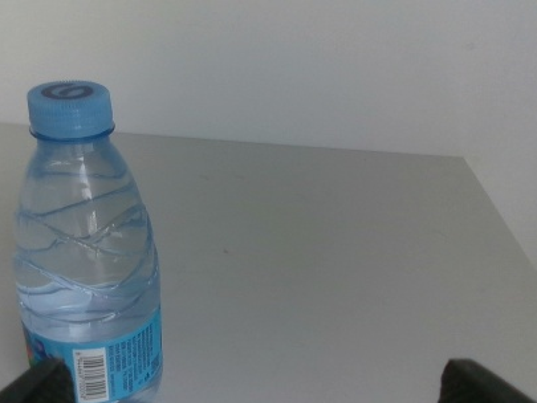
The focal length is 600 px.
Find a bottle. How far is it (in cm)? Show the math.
Location: (89, 252)
Edge pixels: (13, 258), (156, 253)
Apparent size = √((156 − 13)² + (258 − 253)²) = 143 px
Real size ≈ 6.1 cm
Distance from the camera = focal length × real size / apparent size = 600 × 6.1 / 143 = 25.6 cm
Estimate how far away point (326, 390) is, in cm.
33.2
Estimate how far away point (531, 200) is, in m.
0.67
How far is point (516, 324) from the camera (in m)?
0.40
